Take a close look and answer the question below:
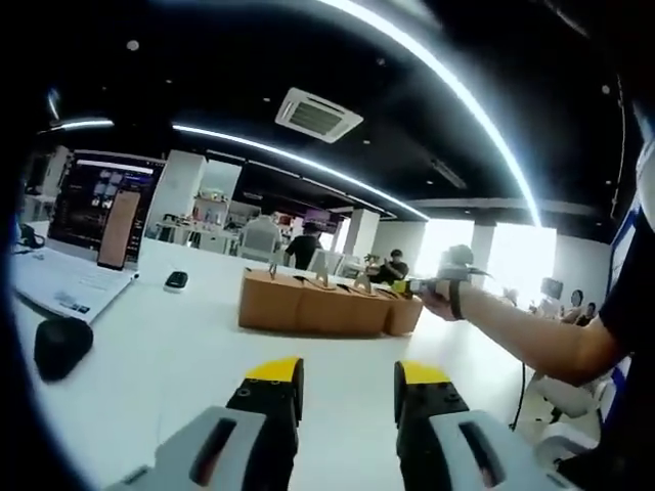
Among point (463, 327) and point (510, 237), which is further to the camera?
point (510, 237)

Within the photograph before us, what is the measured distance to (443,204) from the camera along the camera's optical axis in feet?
14.185

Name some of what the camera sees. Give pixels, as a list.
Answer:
- table (164, 348)

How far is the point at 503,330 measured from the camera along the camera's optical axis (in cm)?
27.0

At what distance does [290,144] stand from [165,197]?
3.216 metres

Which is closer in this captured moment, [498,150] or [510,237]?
[498,150]

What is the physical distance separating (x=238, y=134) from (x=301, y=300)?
13.183ft

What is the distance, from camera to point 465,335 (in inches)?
23.04

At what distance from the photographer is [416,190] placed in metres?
4.405

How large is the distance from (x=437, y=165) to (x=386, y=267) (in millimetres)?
2044

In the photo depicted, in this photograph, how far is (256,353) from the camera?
0.818 feet

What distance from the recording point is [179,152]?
138.84 inches

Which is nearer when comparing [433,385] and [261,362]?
[433,385]

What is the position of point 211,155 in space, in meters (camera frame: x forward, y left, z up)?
(4.077, 3.238, 2.616)

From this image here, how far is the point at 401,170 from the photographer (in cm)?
361.2

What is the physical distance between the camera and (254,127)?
2.831 m

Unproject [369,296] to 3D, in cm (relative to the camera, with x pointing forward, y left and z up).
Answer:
(42.8, -5.3, -6.7)

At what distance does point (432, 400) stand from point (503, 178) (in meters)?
3.979
